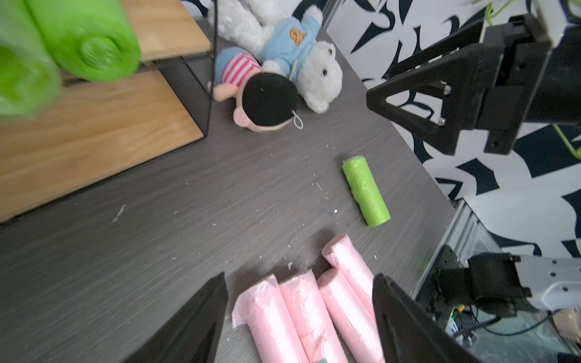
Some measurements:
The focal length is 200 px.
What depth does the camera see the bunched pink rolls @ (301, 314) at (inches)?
10.4 inches.
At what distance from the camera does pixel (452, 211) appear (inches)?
23.1 inches.
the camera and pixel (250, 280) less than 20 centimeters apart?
No.
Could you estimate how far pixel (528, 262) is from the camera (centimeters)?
32.1 centimeters.
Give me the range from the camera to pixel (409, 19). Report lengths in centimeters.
55.7 centimeters.
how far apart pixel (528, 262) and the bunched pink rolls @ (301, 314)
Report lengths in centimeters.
36.8 centimeters.
